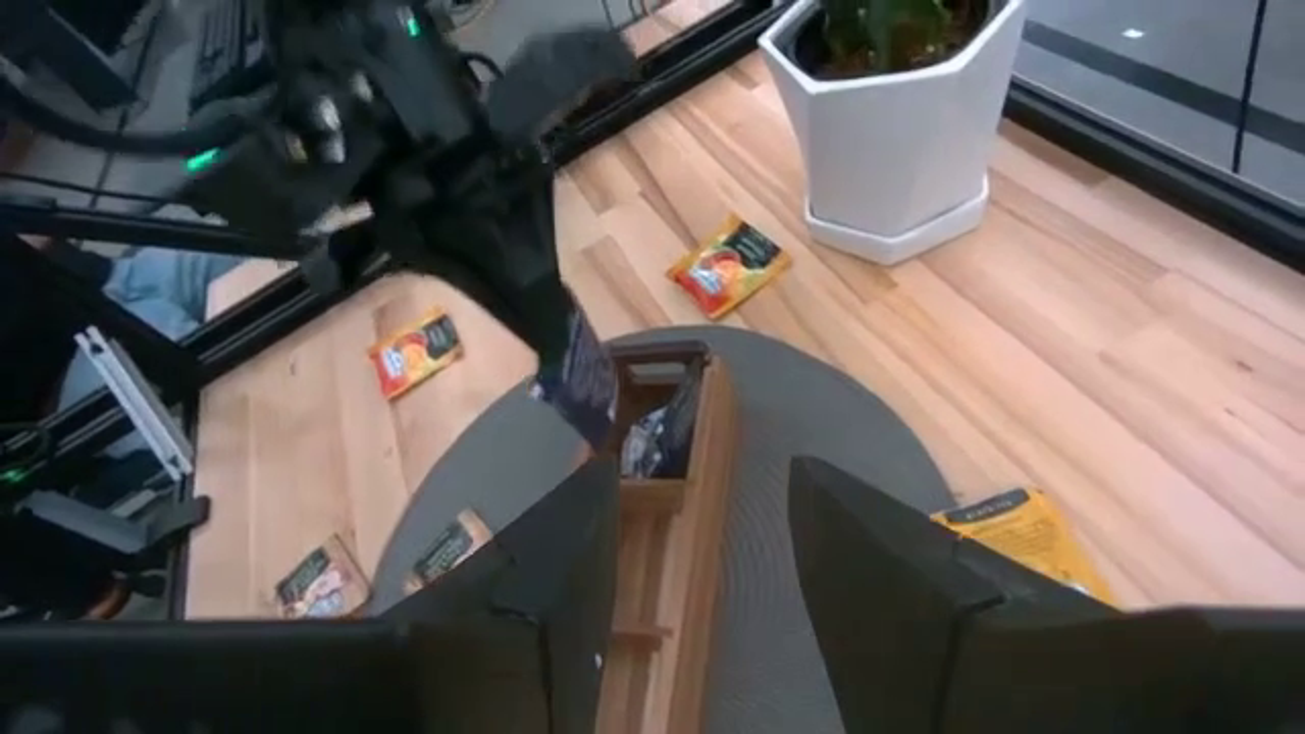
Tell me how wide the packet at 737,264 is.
7.3cm
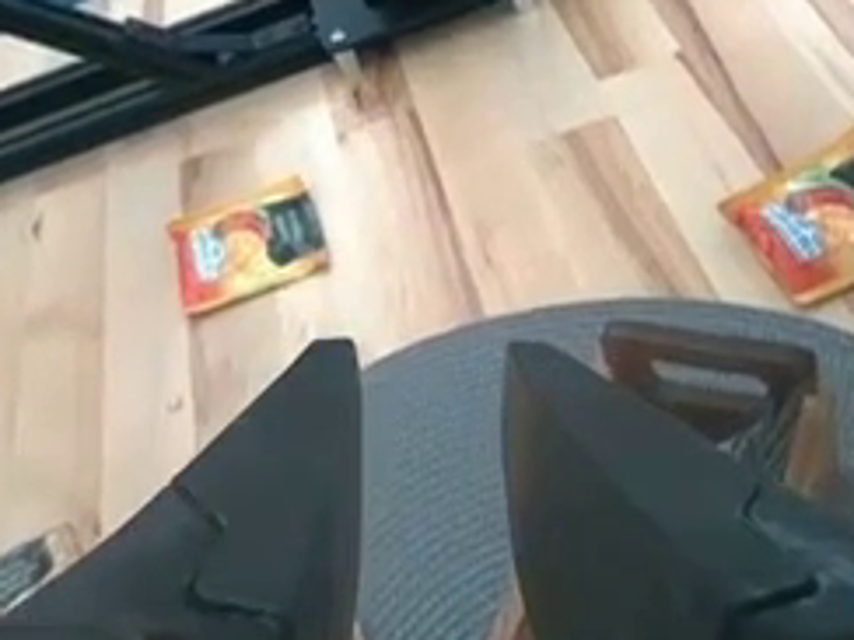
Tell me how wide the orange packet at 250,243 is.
7.6cm
